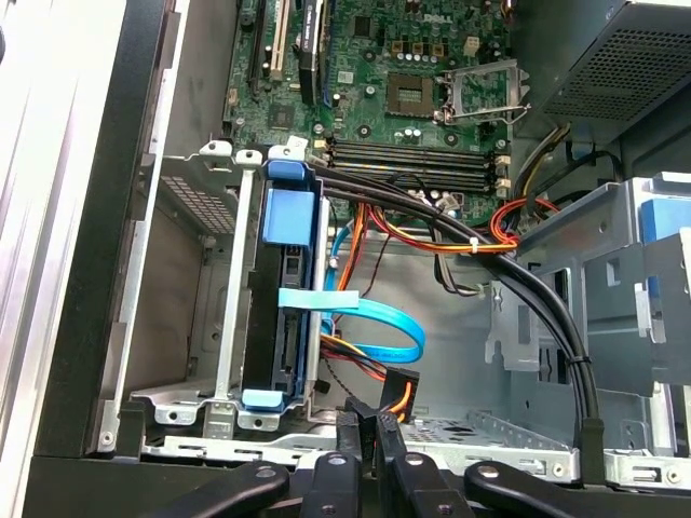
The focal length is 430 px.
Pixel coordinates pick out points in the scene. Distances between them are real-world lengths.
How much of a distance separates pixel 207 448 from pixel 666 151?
0.380m

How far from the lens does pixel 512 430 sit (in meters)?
0.248

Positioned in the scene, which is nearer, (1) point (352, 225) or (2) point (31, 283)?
(1) point (352, 225)

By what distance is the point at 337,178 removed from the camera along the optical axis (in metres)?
0.284

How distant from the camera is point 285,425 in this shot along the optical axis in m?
0.191

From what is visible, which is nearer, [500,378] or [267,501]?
[267,501]

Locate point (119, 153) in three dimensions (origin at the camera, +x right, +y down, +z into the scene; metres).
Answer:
(-0.100, -0.048, 0.187)

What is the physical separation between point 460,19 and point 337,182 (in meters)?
0.236

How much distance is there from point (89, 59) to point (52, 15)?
6.0cm

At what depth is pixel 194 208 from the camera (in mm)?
283

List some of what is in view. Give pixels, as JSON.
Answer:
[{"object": "light-blue flat cable", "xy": [396, 317]}]

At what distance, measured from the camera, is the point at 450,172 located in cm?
35.9

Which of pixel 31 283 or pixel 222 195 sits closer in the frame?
pixel 222 195

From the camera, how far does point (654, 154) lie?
34.2cm

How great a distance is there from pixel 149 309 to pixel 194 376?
102mm

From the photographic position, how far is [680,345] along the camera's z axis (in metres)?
0.172

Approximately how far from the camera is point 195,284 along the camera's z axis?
0.337 m

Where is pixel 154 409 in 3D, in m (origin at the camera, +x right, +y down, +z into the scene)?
(-0.081, 0.062, 0.180)
